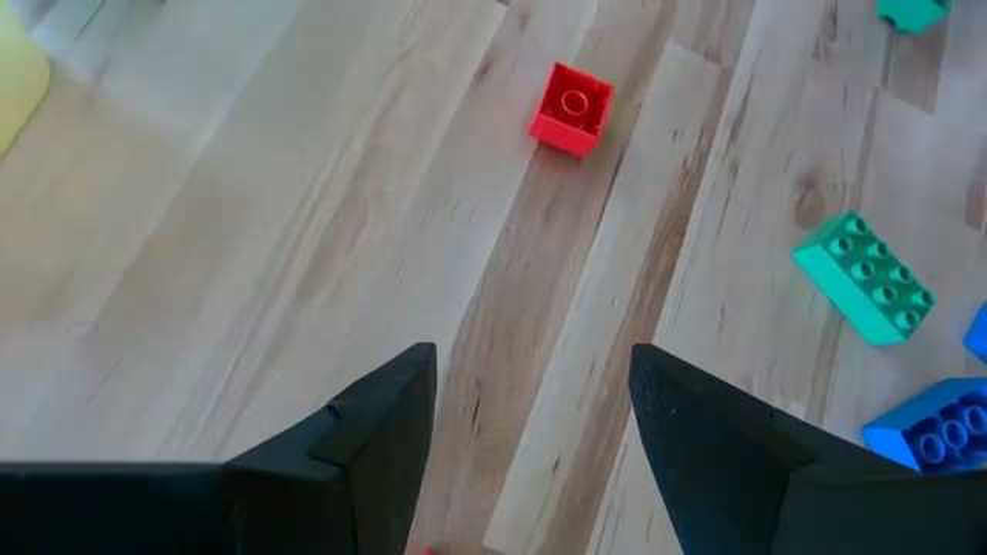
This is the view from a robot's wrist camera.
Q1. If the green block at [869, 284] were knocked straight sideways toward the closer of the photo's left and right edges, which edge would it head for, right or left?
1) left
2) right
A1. 2

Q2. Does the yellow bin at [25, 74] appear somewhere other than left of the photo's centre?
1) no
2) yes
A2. 1

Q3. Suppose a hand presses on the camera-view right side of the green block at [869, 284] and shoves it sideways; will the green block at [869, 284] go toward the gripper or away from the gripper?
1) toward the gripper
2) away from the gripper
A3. 1

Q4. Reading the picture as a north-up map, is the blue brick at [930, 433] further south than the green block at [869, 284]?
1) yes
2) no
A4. 1

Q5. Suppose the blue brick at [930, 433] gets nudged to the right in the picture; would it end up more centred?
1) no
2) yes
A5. 1

